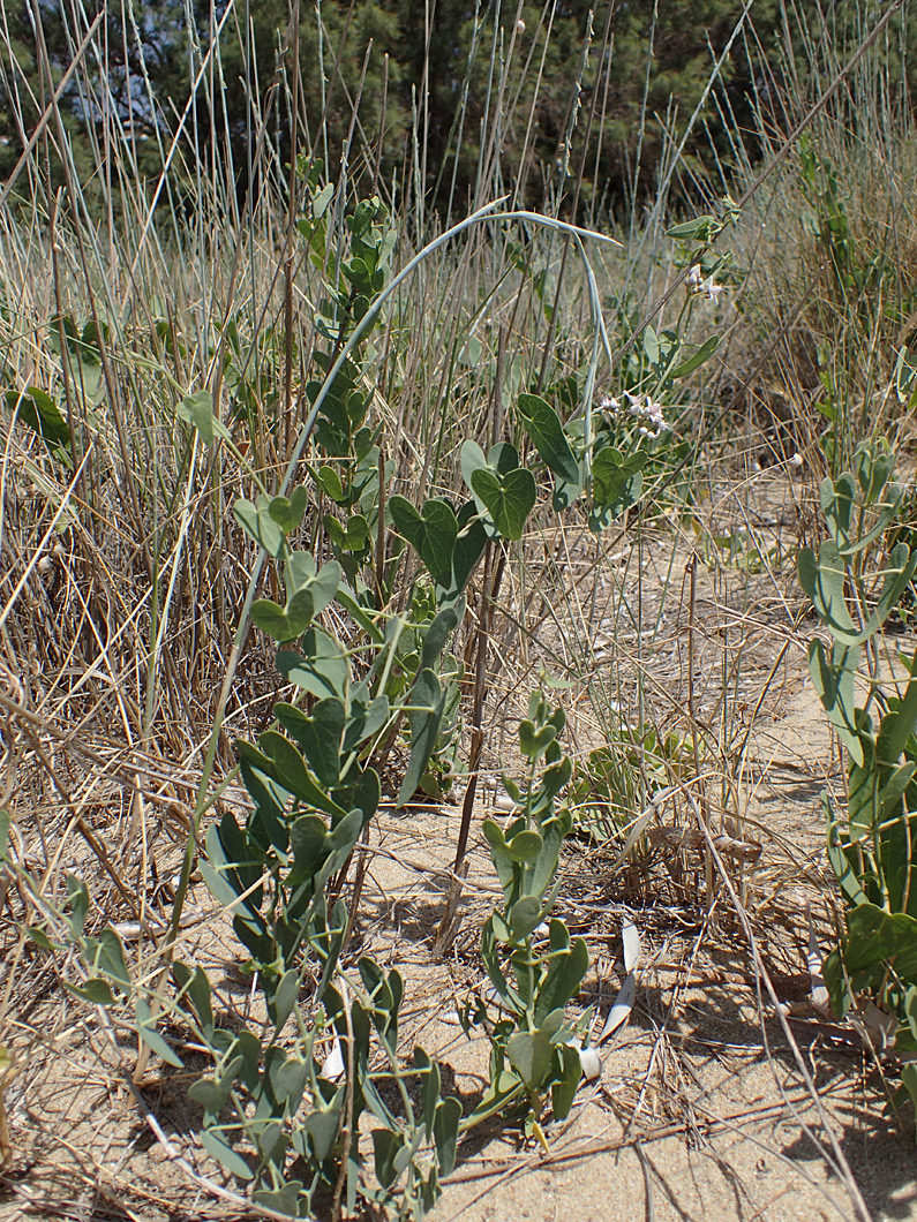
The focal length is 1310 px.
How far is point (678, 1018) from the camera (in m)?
0.849
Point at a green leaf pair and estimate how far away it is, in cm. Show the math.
Location: (500, 488)
Endpoints: (475, 442), (521, 536)
Apparent size = √((521 − 475)² + (536 − 442)²) = 105 px
Real size ≈ 5.7 cm
Distance from the camera = focal length × real size ÷ apparent size = 1310 × 5.7 ÷ 105 = 71.1 cm
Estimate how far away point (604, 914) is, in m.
0.941
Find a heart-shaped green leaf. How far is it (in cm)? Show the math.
Location: (422, 730)
Endpoints: (403, 806), (431, 671)
Apparent size = √((431 − 403)² + (806 − 671)²) = 138 px
Real size ≈ 7.2 cm
Distance from the camera = focal length × real size ÷ apparent size = 1310 × 7.2 ÷ 138 = 68.3 cm
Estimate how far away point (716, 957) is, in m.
0.897
